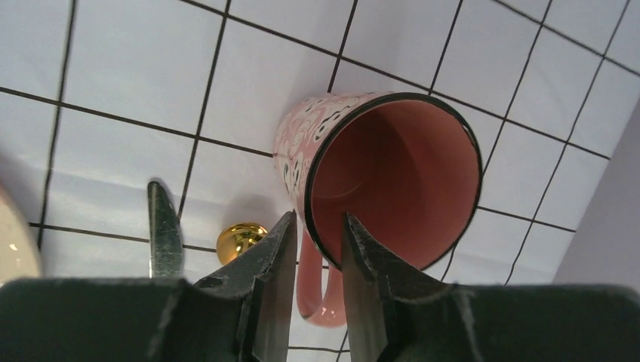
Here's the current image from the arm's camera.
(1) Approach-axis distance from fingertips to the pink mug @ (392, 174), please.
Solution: Close to 0.063 m.
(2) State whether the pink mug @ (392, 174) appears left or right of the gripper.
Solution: From what I can see, right.
